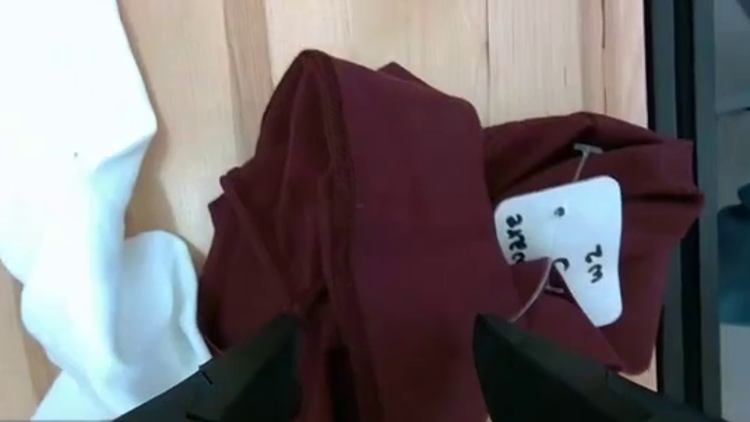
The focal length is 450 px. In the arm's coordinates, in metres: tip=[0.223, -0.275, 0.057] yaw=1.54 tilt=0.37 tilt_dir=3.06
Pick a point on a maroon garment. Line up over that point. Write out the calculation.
Maroon garment: at (377, 238)
Going straight down, the gripper lands at: (380, 332)
Error right in the image ≈ -0.001 m
Error up in the image ≈ 0.023 m
Image right, in the arm's axes = (cos(yaw), sin(yaw)) = (cos(1.54), sin(1.54)) = (0.031, 1.000)
Image up, in the arm's axes = (-sin(yaw), cos(yaw)) = (-1.000, 0.031)
Move = error right · image right + error up · image up = -0.001 · (0.031, 1.000) + 0.023 · (-1.000, 0.031) = (-0.023, 0.000) m
New position = tip + move = (0.223, -0.275) + (-0.023, 0.000) = (0.200, -0.275) m
Length of the move = √((-0.023)² + 0.000²) = 0.023 m
Lined up already (within 0.02 m)? 0.023 ≥ 0.02, so no
